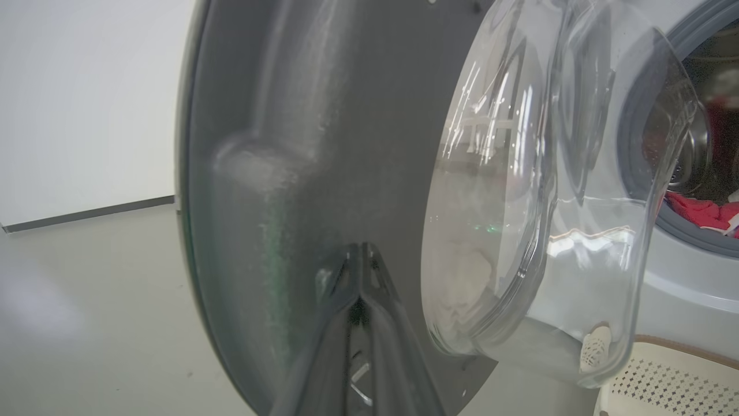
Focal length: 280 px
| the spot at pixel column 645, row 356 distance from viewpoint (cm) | 42 |
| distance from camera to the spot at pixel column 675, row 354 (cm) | 39 |
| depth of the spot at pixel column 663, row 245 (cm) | 38 |
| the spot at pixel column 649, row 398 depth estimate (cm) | 43 |
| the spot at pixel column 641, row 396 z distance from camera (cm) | 44 |
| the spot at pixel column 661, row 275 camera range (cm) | 40 |
